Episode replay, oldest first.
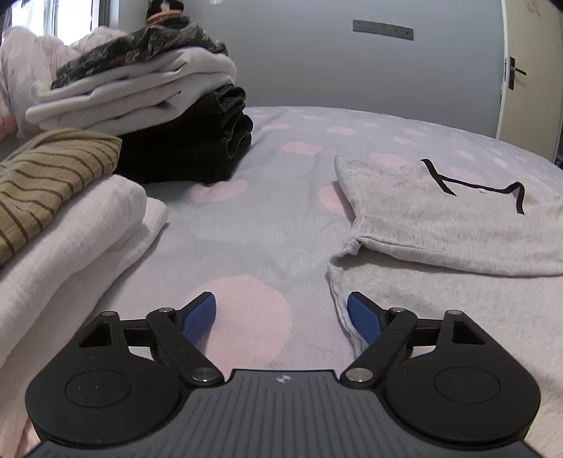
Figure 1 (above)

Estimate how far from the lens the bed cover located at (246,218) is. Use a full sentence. From where the picture was taken, the bed cover located at (246,218) is about 23.9 cm away.
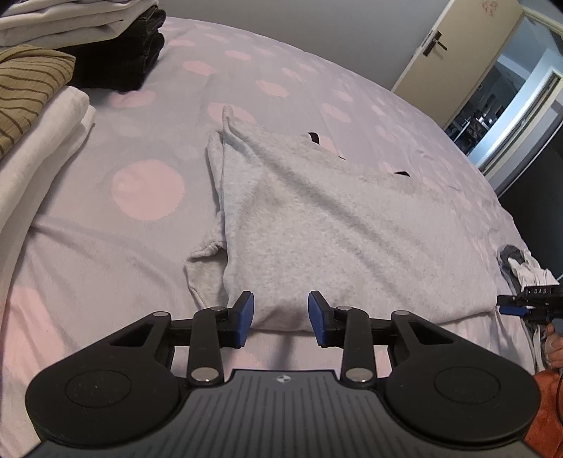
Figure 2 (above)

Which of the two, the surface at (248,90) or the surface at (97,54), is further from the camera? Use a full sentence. Ranking the surface at (248,90) and the surface at (97,54) by depth, the farther comes out as the surface at (248,90).
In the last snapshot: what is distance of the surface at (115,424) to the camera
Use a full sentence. Seen from the camera, the surface at (115,424) lies at a depth of 3.6 cm.
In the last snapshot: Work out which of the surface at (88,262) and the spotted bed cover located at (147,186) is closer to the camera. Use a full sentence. Of the surface at (88,262) and the spotted bed cover located at (147,186), the lower depth value goes to the surface at (88,262).
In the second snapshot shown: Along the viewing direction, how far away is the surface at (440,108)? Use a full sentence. The estimated depth of the surface at (440,108) from the camera is 186.2 cm.
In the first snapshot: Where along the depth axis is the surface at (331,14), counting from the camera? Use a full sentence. Along the camera's viewing axis, the surface at (331,14) is 126.1 cm out.
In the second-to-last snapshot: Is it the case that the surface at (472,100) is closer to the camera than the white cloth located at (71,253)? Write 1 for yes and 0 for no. 0
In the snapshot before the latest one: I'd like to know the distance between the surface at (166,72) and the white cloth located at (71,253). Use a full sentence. The Euclidean distance from the surface at (166,72) to the white cloth located at (71,253) measures 18.9 cm.
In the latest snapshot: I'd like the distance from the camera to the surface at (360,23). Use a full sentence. Looking through the camera, the surface at (360,23) is about 134.8 cm away.
